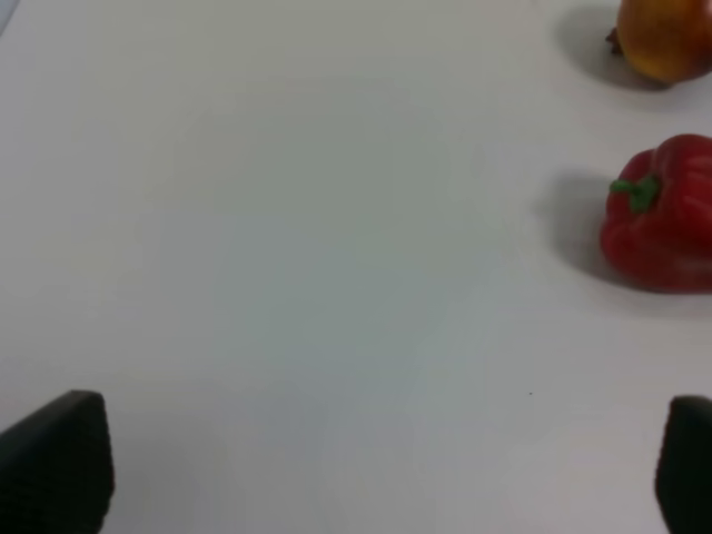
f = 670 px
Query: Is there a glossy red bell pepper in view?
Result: Yep
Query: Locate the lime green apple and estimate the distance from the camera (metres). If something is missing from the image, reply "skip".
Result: skip
